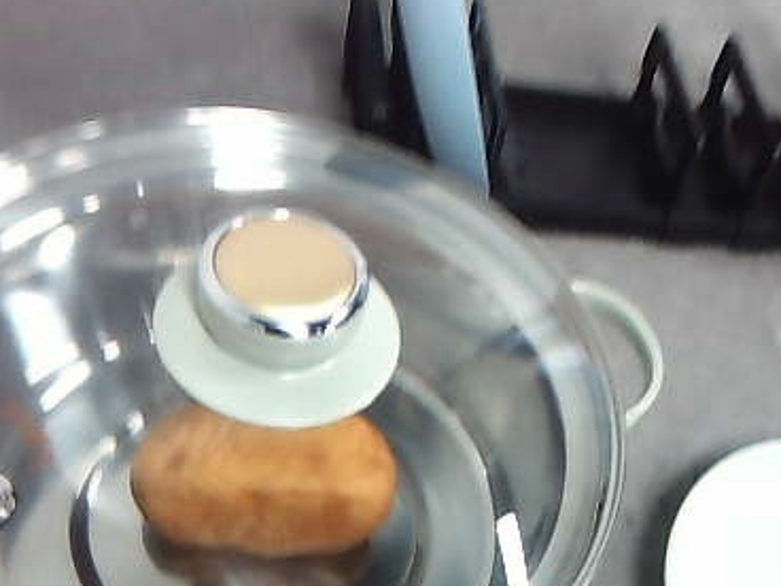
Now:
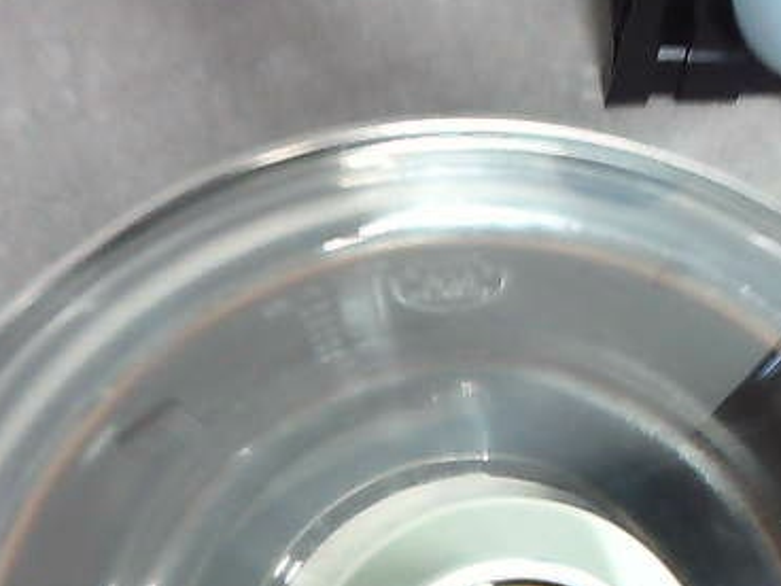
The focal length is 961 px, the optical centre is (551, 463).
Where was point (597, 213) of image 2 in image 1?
[339, 171]
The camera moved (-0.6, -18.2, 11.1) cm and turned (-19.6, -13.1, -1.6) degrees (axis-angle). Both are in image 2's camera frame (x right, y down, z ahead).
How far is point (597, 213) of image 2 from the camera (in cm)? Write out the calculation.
In image 1: (339, 171)
Lens distortion: small
Without the rotation = (339, 171) rotated by (19.6, 13.1, 1.6) degrees = (561, -239)
Disparity in y = -239 - 213 = -452 px
Pixels from centre = -239 - 463 = -702 px
Depth = (focal length * move down - pixels from centre * move ahead) / disparity = (961 * (-18.2) - (-702) * 11.1) / (-452) = (-17490.2 - (-7792.2)) / (-452) = -9698 / (-452) = 21.5 cm
